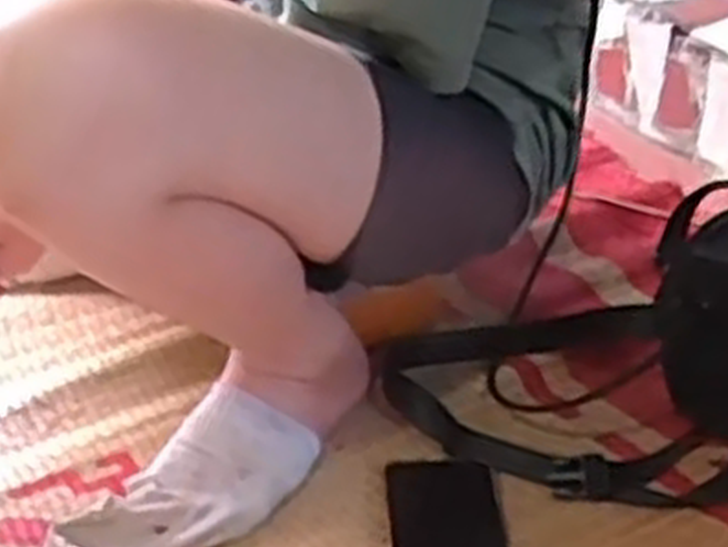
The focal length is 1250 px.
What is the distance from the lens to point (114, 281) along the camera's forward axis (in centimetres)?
68.9

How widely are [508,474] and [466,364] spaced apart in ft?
0.438

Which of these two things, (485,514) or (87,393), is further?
(87,393)

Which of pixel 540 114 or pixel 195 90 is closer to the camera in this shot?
pixel 195 90

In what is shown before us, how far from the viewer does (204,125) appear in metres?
0.615

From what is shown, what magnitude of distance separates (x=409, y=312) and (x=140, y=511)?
334 mm

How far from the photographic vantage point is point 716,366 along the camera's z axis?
2.916 ft

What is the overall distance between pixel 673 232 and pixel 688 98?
17.5cm

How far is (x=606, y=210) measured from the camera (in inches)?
44.34

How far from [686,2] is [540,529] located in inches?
24.26

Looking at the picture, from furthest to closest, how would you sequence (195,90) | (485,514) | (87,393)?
(87,393) → (485,514) → (195,90)

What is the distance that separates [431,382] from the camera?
96.1cm

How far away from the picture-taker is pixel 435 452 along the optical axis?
886 millimetres

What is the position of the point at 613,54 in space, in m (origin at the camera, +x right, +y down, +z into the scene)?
(0.259, -0.227, 1.325)

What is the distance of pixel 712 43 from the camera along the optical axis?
3.873 feet

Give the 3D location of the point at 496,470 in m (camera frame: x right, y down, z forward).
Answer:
(0.091, 0.137, 0.867)

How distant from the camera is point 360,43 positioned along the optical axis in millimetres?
793

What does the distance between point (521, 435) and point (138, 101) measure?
436mm

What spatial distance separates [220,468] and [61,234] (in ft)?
0.869

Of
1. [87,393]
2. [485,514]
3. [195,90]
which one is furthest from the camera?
[87,393]

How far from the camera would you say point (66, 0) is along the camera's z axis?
1.848 feet

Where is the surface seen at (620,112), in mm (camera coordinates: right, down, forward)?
(267, -167, 1328)

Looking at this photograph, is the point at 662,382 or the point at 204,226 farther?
the point at 662,382
